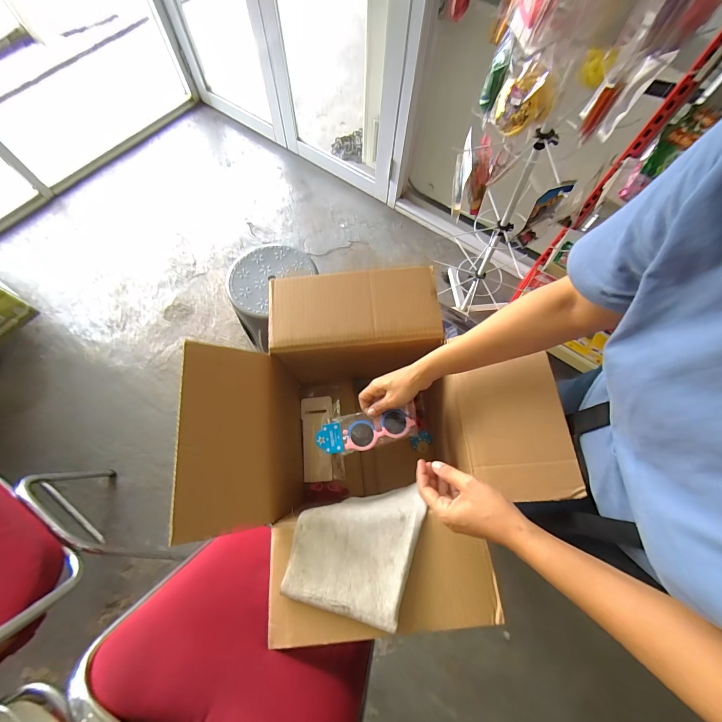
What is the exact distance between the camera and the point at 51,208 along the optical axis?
171.6cm

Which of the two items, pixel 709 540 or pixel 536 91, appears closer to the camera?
pixel 709 540

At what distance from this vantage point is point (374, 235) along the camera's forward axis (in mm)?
1662

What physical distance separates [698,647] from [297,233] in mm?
1794

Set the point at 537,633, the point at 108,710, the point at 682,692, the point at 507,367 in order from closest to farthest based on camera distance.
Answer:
the point at 682,692 → the point at 108,710 → the point at 507,367 → the point at 537,633

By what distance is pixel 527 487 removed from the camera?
18.19 inches

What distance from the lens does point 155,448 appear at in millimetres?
1218

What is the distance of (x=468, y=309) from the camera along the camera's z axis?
1344 mm

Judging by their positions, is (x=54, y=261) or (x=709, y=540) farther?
(x=54, y=261)

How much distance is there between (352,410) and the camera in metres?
0.801

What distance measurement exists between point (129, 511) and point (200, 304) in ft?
2.889

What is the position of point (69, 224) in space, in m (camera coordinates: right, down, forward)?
(-1.556, -0.727, 1.680)

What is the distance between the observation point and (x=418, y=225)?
5.567 feet

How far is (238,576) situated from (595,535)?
0.525 m

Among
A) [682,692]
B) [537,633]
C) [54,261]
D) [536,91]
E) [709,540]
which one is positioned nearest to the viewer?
[709,540]

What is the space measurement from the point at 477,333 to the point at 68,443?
60.47 inches

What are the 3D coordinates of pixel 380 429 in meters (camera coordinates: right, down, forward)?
(0.033, 0.119, 0.545)

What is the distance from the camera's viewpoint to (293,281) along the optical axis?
1.954ft

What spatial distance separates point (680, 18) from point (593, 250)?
46.4cm

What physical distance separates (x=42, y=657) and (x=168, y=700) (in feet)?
4.010

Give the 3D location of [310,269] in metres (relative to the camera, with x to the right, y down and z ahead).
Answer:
(-0.162, -0.292, 1.010)

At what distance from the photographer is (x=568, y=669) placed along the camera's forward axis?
1015mm

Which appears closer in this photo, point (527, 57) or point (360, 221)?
point (527, 57)
